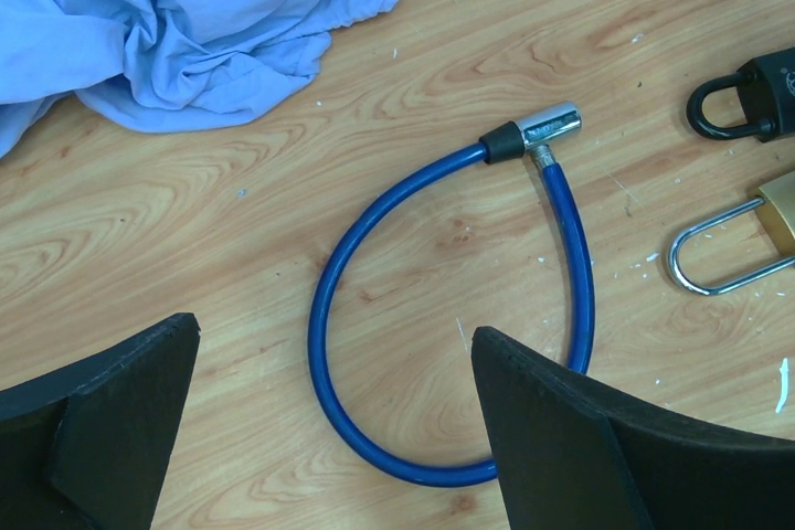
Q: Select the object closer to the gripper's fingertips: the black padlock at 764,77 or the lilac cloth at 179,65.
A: lilac cloth
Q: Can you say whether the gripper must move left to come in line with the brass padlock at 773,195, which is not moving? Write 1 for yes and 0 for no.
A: 0
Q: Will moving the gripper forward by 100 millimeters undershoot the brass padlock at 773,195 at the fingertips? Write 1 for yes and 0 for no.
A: 1
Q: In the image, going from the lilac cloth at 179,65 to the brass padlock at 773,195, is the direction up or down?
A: down
